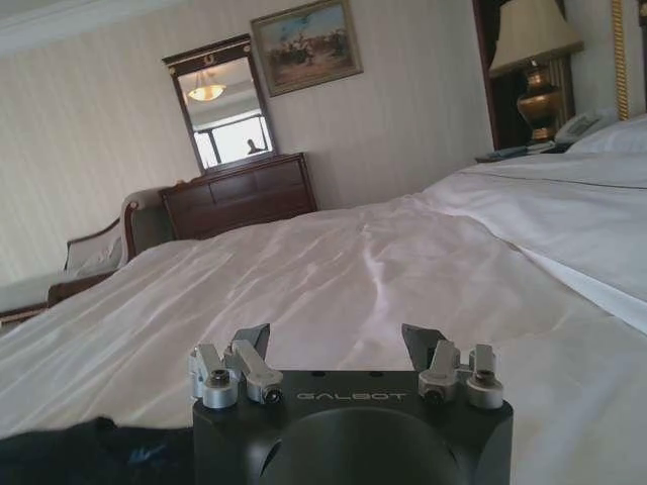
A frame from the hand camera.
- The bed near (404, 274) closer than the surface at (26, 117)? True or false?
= True.
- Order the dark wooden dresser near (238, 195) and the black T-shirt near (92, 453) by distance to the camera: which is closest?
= black T-shirt
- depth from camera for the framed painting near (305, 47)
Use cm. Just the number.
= 316.0
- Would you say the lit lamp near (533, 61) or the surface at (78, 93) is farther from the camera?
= surface at (78, 93)
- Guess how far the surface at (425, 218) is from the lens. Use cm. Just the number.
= 102.6
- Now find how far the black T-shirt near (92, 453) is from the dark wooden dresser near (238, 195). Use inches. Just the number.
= 107.0
